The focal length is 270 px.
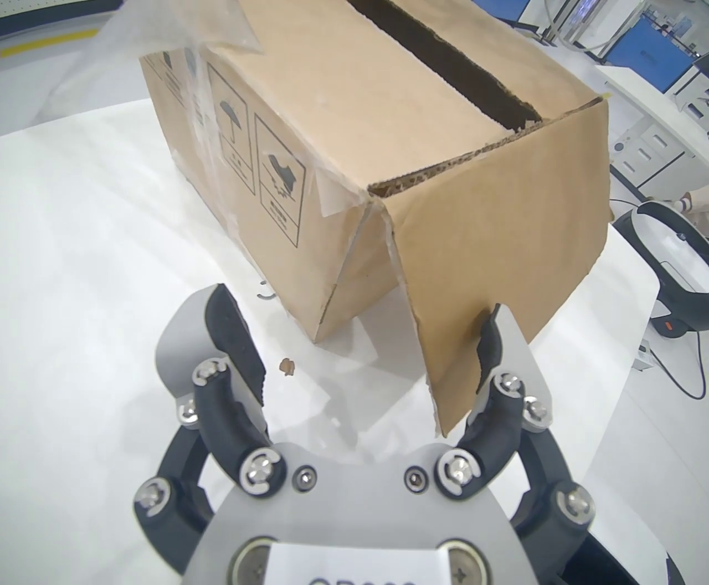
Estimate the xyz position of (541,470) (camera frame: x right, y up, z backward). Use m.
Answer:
(0.050, -0.050, -0.070)

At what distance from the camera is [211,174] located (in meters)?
0.178

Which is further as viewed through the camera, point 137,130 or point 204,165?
point 137,130

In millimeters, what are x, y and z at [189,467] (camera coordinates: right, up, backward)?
(-50, -51, -74)

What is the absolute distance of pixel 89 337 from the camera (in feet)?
0.584

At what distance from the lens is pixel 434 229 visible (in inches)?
3.71

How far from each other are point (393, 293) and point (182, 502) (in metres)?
0.218

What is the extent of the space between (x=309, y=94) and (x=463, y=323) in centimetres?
11.1

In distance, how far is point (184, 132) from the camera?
180mm

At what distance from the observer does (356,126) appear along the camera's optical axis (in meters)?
0.095

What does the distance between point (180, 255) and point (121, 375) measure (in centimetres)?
10.1

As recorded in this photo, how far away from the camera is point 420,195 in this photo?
0.284 ft

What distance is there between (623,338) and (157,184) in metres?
0.567

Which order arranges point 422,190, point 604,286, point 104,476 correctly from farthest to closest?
point 604,286, point 104,476, point 422,190

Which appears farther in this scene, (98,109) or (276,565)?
(98,109)

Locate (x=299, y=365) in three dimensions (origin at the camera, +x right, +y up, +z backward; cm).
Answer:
(-4.9, -5.8, -21.0)

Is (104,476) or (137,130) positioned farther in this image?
(137,130)

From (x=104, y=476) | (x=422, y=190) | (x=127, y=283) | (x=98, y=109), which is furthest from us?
(x=98, y=109)

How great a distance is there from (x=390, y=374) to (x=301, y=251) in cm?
14.2

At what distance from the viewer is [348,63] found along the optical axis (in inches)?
4.49

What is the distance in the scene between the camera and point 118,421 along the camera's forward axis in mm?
163

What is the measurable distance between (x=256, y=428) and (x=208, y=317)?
4.0cm

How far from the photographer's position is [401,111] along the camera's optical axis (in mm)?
108
